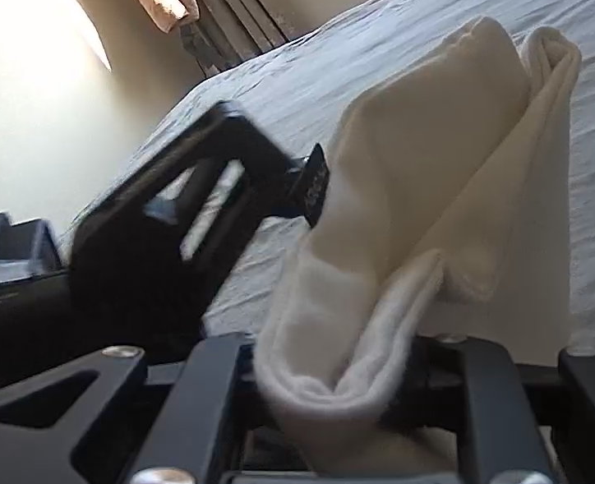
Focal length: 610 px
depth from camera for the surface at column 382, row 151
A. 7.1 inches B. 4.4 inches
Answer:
B
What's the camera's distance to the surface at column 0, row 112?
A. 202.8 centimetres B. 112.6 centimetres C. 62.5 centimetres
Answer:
A
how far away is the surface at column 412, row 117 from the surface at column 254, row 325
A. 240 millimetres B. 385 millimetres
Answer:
B
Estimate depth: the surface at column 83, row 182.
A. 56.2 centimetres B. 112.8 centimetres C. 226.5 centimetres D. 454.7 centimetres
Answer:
C
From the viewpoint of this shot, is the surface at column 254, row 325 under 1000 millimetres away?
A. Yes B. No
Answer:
A
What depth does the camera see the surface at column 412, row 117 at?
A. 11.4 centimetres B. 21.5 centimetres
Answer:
A
